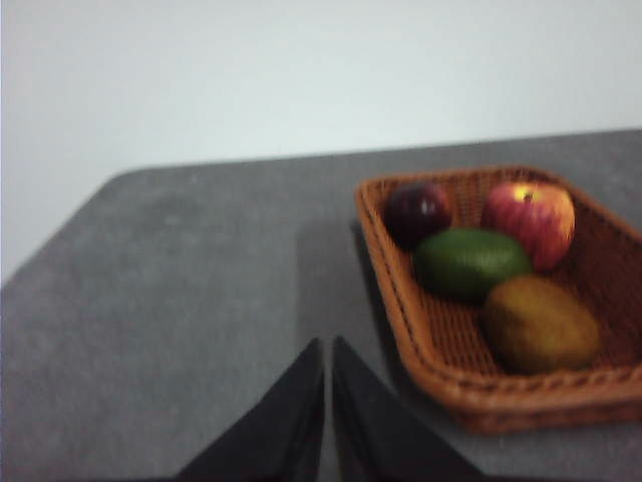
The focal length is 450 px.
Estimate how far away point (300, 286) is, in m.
0.40
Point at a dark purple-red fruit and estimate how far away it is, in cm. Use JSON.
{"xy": [417, 211], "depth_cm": 39.0}
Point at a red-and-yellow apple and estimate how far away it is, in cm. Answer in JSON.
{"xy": [534, 213], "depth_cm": 34.4}
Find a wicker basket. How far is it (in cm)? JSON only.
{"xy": [446, 356], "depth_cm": 30.1}
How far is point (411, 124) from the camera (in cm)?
71.0
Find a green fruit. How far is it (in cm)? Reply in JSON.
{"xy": [459, 263], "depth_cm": 32.4}
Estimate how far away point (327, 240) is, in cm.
46.8
